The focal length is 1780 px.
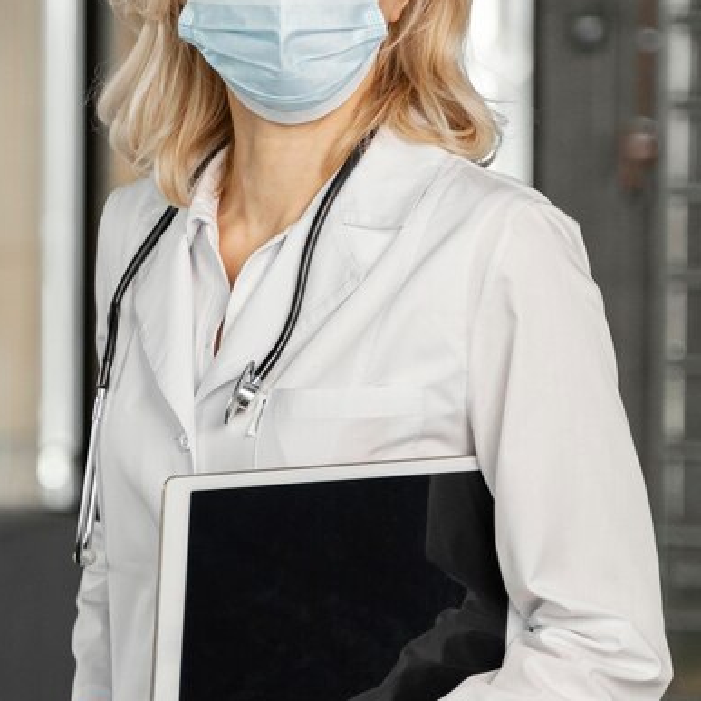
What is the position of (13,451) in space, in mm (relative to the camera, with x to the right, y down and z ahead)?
(-1069, 322, 5624)

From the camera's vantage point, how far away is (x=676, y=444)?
4243 mm

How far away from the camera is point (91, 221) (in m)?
5.26

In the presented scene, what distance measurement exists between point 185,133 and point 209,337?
0.26 metres

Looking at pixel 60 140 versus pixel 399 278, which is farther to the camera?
pixel 60 140

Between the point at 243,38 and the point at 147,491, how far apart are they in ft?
1.17

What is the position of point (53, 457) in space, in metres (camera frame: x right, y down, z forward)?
(-0.93, 0.33, 5.52)

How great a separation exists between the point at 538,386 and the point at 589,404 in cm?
4

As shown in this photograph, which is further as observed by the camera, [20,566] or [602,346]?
[20,566]

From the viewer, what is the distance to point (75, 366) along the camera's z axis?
5.35 metres

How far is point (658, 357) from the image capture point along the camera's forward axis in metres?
4.24

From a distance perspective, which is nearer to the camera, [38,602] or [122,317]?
[122,317]

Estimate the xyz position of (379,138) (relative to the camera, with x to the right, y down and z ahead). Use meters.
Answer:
(0.02, -0.17, 1.39)

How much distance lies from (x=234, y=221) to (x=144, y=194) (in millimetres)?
153

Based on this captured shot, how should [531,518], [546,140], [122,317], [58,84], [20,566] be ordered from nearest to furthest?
[531,518] → [122,317] → [20,566] → [546,140] → [58,84]

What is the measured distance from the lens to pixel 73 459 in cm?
544

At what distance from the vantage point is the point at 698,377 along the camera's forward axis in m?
4.25

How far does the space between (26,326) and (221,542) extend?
4.46 metres

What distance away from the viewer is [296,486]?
120 cm

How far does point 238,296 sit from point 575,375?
286 millimetres

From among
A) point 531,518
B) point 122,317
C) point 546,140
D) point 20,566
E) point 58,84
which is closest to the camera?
point 531,518

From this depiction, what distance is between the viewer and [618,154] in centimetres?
429

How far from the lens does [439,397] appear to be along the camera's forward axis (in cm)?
128
